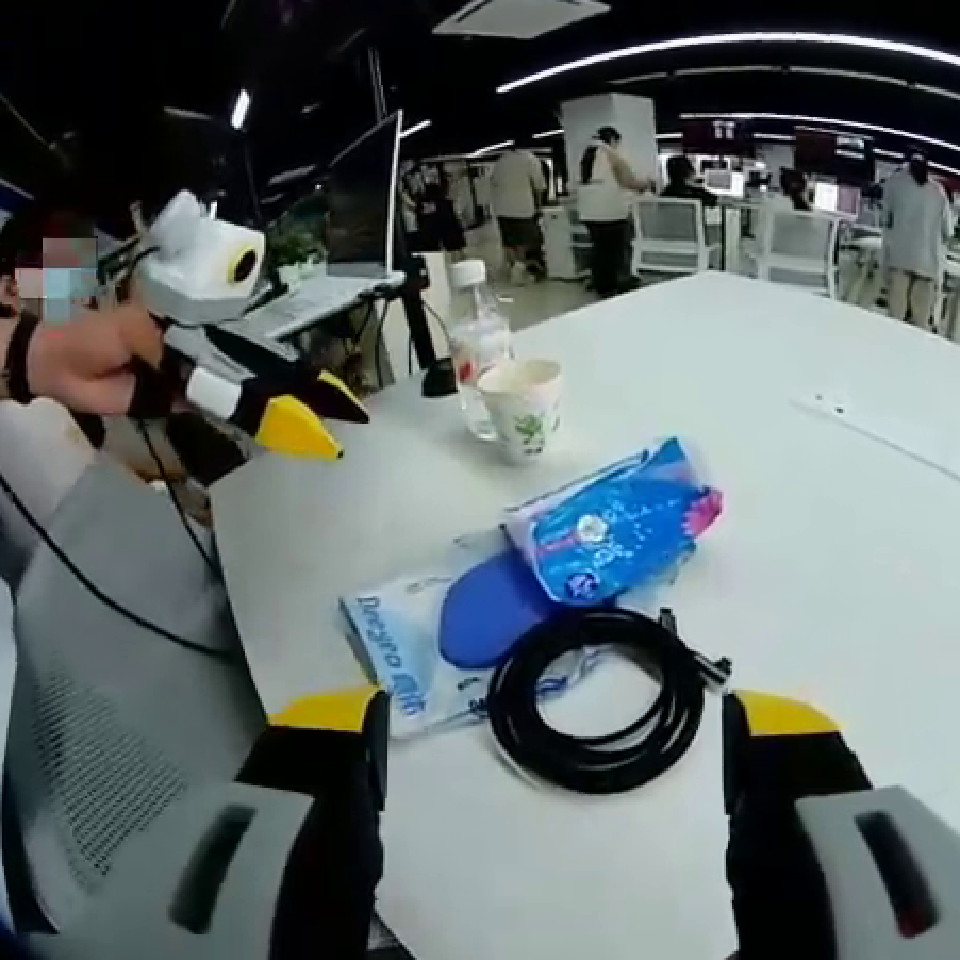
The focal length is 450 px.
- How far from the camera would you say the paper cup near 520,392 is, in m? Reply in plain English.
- The paper cup near 520,392 has a depth from the camera of 0.357 meters.
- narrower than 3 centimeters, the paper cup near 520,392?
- No
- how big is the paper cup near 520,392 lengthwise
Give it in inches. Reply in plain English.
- At its longest, the paper cup near 520,392 measures roughly 3.7 inches.
